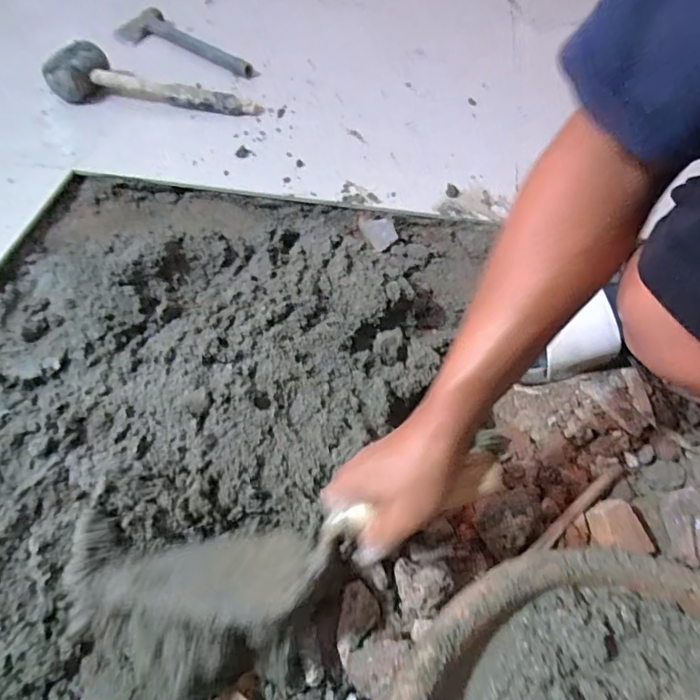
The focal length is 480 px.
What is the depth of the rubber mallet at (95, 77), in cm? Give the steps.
Edges: (51, 91), (261, 107)
Real size across the line of sight: about 32.1 cm
Size in the image = sqrt((261 - 51)^2 + (107 - 91)^2) = 211 px
Distance = focal length * real size / size in the image = 480 * 32.1 / 211 = 73.0 cm
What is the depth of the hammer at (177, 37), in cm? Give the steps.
Edges: (116, 29), (256, 72)
Real size across the line of sight: about 25.2 cm
Size in the image = sqrt((256 - 116)^2 + (72 - 29)^2) = 146 px
Distance = focal length * real size / size in the image = 480 * 25.2 / 146 = 82.8 cm
